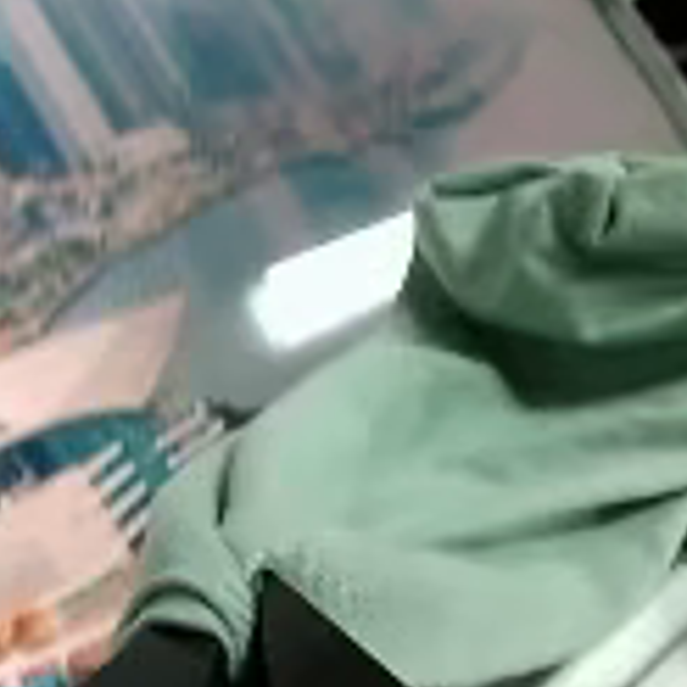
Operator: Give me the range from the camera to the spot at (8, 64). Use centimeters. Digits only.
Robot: 76.1
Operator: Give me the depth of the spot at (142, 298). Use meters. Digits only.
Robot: 0.751
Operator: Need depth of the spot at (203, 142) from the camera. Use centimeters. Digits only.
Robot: 83.3
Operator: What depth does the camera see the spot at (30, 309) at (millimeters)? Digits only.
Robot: 701
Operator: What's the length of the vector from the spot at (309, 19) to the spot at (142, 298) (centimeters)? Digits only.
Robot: 29.0
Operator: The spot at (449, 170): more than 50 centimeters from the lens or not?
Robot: Yes
